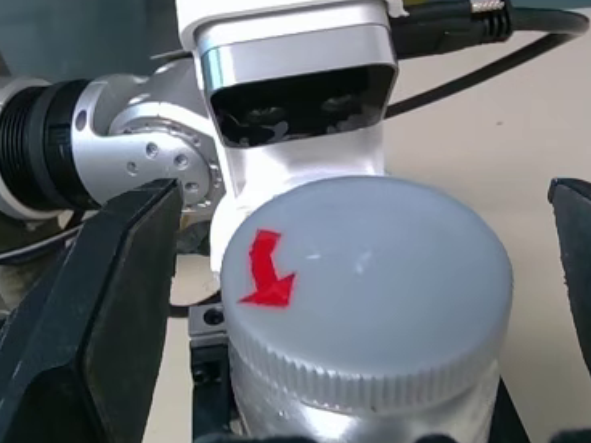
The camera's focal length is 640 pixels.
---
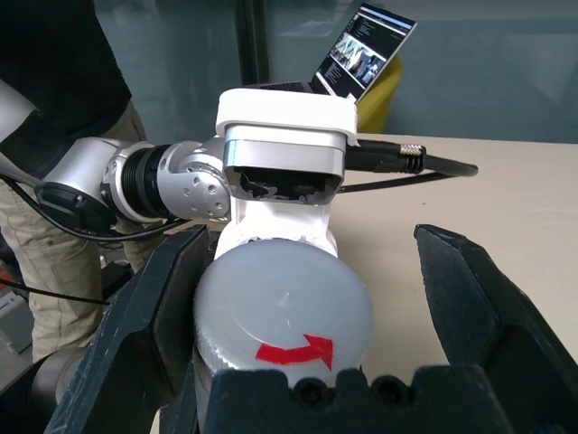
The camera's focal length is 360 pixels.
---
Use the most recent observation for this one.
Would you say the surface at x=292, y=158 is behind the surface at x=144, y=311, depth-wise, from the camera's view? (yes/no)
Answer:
Yes
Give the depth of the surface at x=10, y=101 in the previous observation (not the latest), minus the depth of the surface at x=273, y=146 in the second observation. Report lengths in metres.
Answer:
0.138 m
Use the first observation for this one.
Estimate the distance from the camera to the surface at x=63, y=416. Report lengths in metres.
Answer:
About 0.077 m
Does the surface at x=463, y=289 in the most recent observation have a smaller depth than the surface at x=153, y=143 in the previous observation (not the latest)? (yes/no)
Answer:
Yes
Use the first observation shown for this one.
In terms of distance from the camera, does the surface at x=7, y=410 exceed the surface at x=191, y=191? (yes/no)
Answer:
No
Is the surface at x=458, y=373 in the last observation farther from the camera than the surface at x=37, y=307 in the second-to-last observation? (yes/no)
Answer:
No
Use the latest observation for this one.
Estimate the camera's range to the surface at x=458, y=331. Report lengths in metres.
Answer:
About 0.093 m
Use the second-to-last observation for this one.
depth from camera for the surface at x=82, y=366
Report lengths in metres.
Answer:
About 0.077 m
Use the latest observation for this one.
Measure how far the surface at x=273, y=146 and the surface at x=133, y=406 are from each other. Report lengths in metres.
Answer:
About 0.097 m
